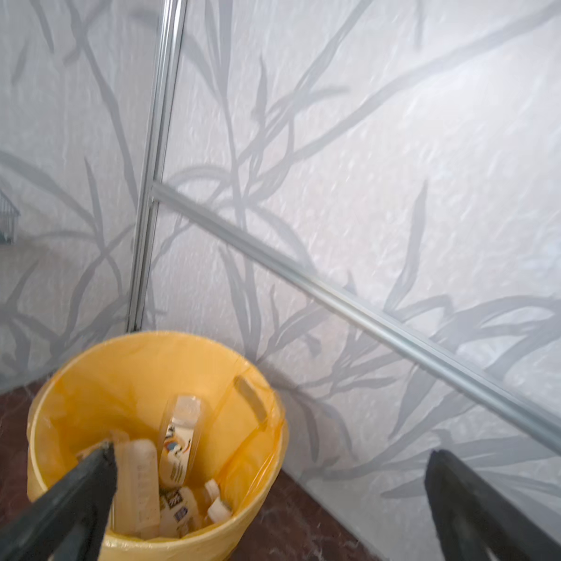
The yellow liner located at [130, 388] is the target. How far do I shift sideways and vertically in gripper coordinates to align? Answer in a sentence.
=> Aligning the claw with the yellow liner located at [130, 388] in the gripper's frame takes 19.4 centimetres left and 24.9 centimetres down.
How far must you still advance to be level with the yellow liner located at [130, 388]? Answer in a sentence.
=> To be level with the yellow liner located at [130, 388], the gripper must still advance 28.7 centimetres.
